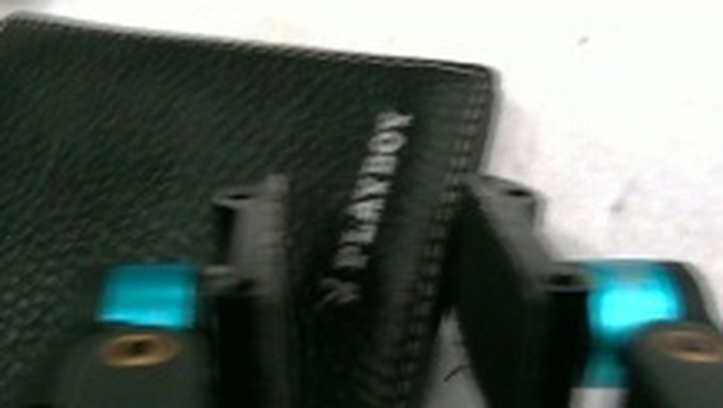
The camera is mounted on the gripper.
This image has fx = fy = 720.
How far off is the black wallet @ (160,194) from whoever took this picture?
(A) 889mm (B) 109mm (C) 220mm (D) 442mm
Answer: (B) 109mm
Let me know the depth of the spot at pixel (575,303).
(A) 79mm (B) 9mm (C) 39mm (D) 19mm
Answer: (A) 79mm
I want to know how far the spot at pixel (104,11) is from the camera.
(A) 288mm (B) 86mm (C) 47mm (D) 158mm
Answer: (D) 158mm
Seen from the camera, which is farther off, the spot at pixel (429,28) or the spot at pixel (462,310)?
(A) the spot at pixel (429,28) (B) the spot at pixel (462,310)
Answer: (A) the spot at pixel (429,28)
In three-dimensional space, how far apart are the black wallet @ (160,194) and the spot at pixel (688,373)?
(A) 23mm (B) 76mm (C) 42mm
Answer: (B) 76mm
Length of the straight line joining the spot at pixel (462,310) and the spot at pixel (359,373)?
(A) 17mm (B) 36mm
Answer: (A) 17mm
